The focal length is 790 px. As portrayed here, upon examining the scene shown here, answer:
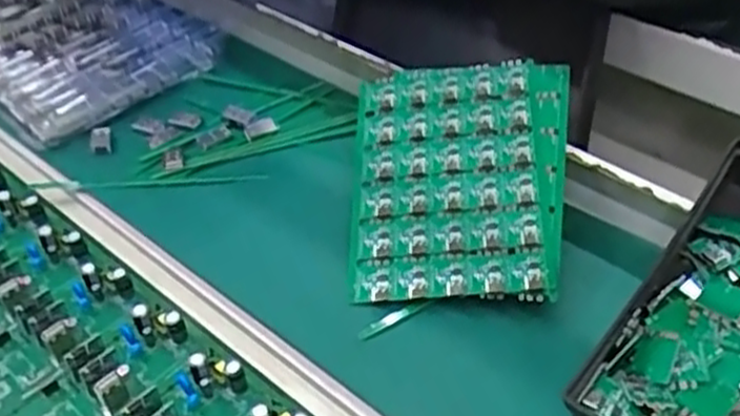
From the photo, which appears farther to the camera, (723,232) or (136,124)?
(136,124)

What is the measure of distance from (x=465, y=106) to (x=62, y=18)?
0.446 metres

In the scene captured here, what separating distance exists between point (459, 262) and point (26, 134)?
360mm

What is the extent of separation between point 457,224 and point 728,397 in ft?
0.560

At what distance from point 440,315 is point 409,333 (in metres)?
0.020

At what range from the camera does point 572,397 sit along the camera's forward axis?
0.360 meters

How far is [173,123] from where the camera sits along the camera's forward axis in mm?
611

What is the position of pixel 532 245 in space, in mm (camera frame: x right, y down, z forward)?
(91, 21, 438)

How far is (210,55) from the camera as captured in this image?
661 mm

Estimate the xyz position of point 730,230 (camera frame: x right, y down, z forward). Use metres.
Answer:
(0.184, 0.012, 0.402)

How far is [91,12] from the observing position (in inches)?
29.65

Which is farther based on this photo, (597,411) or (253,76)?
(253,76)

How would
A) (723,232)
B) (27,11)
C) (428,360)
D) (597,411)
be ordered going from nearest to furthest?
(597,411)
(723,232)
(428,360)
(27,11)

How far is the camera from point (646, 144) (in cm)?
70.5

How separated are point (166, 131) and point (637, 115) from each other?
40.2cm

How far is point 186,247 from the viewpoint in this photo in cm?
53.9

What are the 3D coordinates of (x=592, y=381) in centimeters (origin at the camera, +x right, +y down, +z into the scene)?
(10.4, 8.1, 36.7)

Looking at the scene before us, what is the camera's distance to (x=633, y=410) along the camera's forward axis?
359 millimetres

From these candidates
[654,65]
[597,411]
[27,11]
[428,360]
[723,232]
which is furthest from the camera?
[27,11]

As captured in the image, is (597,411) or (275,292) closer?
(597,411)

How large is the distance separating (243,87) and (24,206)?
0.188 m

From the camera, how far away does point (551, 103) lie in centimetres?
49.0

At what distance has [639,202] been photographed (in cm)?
45.3
